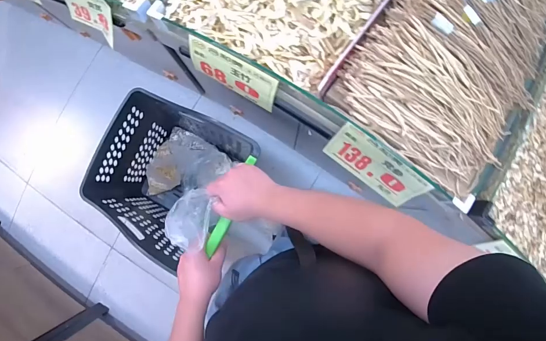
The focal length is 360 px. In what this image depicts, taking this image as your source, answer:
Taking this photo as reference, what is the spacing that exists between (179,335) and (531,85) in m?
0.93

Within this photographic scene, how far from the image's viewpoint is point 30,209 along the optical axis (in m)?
1.51

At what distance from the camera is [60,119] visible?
1.55m

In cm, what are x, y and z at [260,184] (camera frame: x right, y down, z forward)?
(-2.0, 2.2, 57.6)

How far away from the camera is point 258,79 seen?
0.70m

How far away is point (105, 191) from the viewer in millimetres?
1065

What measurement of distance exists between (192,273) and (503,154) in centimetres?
71.2

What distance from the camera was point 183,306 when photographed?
51.9cm

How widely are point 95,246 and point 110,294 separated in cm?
23.1

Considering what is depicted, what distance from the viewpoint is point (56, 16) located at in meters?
1.40

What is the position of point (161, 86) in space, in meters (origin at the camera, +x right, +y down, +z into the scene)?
(-0.472, -0.380, 1.476)

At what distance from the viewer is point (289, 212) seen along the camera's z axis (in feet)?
1.72

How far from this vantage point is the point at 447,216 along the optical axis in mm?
683

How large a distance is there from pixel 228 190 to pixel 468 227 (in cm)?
51.4

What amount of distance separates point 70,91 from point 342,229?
5.169 feet

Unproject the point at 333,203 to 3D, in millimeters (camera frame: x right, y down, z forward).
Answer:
(79, 42, 462)

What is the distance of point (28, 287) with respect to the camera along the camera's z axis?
1118 mm
